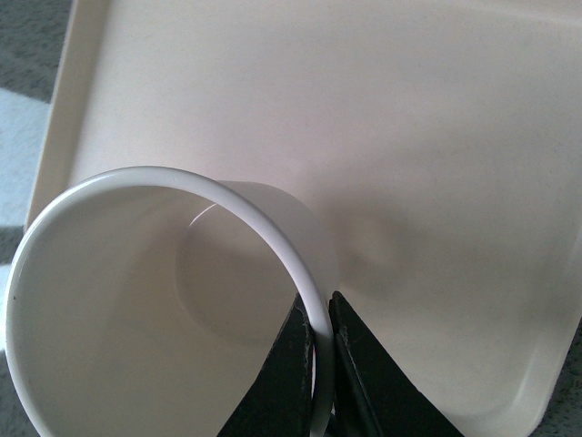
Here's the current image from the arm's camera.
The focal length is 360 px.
### Need depth of point (508, 204) from the camera. I need it in mm. Tell me briefly.
176 millimetres from the camera.

### point (48, 242) further than 200 millimetres from cam
No

### Now determine: point (556, 135) or point (174, 373), which is farther from the camera? Tell me briefly.
Looks like point (556, 135).

### Which has the larger distance to the camera, point (49, 320) or point (287, 104)? Answer in a sentence.
The farther one is point (287, 104).

